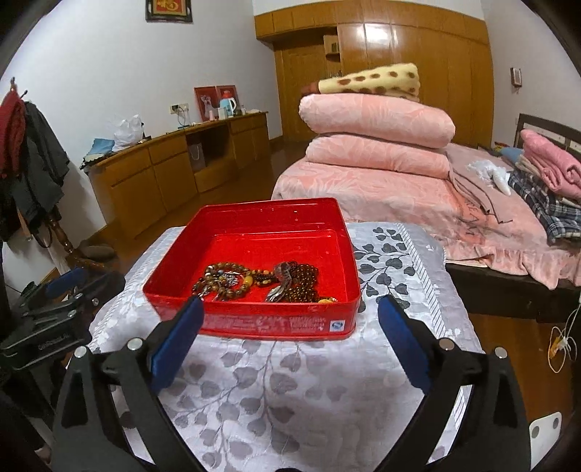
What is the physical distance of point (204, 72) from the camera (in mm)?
1951

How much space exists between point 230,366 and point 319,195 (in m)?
0.643

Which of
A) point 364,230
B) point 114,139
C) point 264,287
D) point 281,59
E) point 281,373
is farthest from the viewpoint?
point 281,59

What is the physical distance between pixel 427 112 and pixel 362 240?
0.682 metres

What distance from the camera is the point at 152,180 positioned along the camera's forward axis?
1.384m

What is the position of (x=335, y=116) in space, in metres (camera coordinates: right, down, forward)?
(0.172, -0.481, 0.773)

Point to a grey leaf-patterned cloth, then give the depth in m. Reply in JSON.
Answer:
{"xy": [291, 399], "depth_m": 0.174}

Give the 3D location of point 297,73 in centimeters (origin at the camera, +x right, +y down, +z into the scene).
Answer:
(9.6, -281.8, 304.9)

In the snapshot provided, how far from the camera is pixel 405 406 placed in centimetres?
14.8

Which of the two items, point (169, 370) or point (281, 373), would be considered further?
point (281, 373)

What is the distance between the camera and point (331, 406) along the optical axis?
165mm

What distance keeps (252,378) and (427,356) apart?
19.0cm

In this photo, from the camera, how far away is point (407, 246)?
349 millimetres

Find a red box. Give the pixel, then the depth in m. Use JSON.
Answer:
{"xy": [254, 323], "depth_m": 0.216}

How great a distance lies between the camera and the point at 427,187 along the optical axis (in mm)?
701

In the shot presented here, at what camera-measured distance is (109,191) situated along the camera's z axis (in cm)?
110.5

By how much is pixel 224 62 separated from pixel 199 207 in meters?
2.119

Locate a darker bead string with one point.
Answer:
(301, 280)

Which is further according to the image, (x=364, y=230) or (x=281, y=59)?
(x=281, y=59)

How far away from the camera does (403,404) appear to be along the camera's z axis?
151 mm
